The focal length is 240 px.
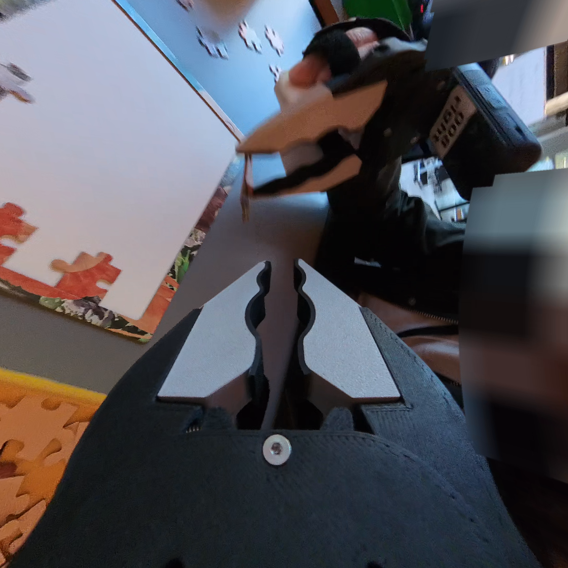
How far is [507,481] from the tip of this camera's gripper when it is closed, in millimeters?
357

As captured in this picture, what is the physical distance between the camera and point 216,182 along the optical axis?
0.975 ft

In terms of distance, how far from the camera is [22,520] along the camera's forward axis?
15.0cm

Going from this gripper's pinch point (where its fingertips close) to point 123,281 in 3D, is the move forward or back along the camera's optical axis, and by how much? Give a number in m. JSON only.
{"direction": "forward", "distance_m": 0.058}

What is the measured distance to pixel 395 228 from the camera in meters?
0.461

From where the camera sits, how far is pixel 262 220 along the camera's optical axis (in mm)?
346

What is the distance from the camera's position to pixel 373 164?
0.691ft

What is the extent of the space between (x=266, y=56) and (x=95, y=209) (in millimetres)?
401

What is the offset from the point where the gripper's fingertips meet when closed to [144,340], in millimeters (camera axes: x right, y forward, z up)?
(-127, 64, -66)

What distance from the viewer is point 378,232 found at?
0.475 metres

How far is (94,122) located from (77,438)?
0.854 ft

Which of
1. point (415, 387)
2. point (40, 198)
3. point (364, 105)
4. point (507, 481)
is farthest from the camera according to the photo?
point (507, 481)

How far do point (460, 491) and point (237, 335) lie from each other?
0.067m

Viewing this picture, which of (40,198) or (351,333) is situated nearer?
(351,333)

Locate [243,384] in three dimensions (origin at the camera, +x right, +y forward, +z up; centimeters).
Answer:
(-1.2, 7.0, -2.9)

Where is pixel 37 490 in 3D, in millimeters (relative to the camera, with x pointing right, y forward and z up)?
(-162, 157, -136)

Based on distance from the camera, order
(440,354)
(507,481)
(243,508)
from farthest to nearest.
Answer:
(440,354)
(507,481)
(243,508)

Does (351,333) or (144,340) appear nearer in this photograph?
(351,333)

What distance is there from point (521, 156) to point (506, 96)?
169.99 inches

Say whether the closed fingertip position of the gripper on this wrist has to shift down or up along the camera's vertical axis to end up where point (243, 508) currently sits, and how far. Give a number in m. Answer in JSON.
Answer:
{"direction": "down", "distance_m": 0.054}

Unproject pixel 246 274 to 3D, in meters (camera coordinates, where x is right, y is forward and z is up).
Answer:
(-0.018, 0.117, 0.004)

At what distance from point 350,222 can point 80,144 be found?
0.414 m

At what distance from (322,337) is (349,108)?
15.0 centimetres

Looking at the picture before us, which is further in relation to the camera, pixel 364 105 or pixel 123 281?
pixel 123 281

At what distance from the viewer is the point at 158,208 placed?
24.1 cm

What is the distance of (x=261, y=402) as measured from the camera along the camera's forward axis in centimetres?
29.4

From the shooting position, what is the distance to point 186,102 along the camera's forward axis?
0.282 metres
